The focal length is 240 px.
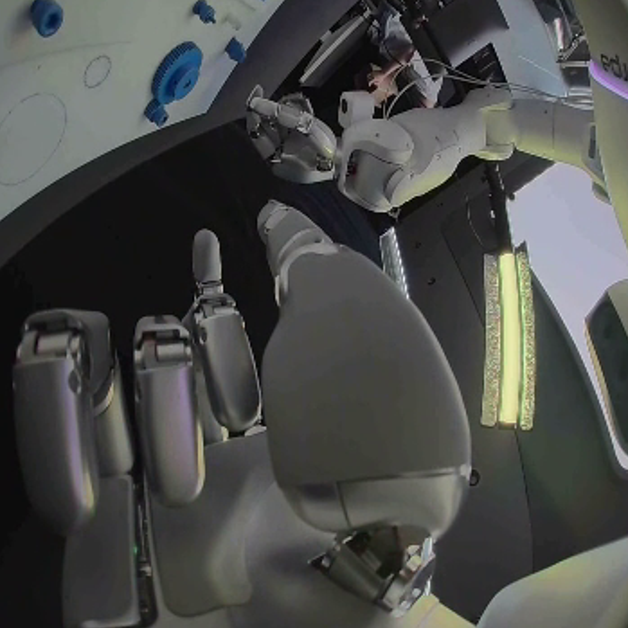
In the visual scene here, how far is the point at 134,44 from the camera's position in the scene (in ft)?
0.32

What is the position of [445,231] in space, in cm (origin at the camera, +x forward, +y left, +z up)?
(208.5, -125.0, 58.9)

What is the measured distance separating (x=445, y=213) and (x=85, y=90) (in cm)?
265.8

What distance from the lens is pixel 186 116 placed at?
0.882 feet

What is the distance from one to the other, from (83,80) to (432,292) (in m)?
2.10

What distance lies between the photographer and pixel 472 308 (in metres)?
1.60

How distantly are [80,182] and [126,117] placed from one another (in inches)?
3.37

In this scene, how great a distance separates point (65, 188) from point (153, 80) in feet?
0.43

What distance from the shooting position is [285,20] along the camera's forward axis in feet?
0.91

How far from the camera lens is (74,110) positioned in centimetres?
9.0

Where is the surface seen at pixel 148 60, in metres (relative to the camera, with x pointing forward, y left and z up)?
(0.124, 0.130, 0.171)

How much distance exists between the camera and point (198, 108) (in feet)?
0.94

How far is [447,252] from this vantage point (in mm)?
1965

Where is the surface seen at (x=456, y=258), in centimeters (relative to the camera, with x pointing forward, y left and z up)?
(188.0, -121.3, 35.1)

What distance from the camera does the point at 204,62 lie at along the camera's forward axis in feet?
0.65

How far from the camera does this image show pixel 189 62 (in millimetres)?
162

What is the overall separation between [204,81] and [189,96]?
0.083 feet
